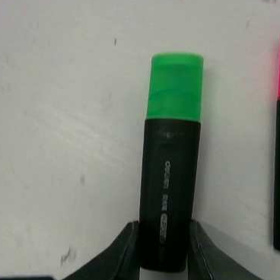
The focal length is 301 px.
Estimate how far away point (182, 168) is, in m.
0.14
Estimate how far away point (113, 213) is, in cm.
15.8
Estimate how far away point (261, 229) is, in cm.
14.9
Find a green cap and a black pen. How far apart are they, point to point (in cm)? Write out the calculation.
Green cap: pixel (176, 84), depth ≈ 13.6 cm
Black pen: pixel (166, 190), depth ≈ 13.6 cm
Difference in the image plane ≈ 4.8 cm
Depth difference = 13.6 - 13.6 = 0.0 cm
Total distance = √(difference in the image plane² + depth difference²) = √(4.8² + 0.0²) = 4.8 cm
